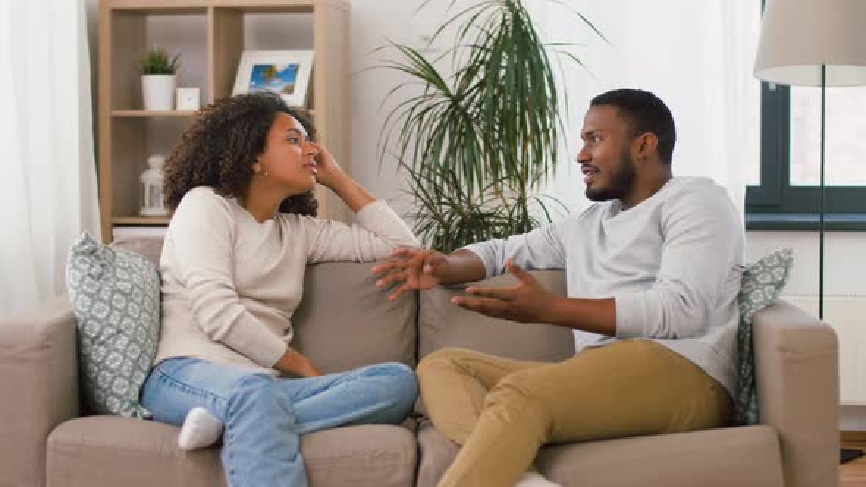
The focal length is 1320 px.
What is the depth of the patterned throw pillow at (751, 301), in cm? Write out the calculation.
Edge pixels: (776, 250), (738, 424)
True size ~ 38.0 cm
Size in the image = sqrt((776 - 738)**2 + (424 - 250)**2) = 178 px
Depth = focal length * true size / size in the image = 1320 * 38.0 / 178 = 281.8 cm
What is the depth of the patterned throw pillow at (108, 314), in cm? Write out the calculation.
Edge pixels: (110, 244), (110, 414)
True size ~ 36.5 cm
Size in the image = 414 - 244 = 170 px
Depth = focal length * true size / size in the image = 1320 * 36.5 / 170 = 283.4 cm
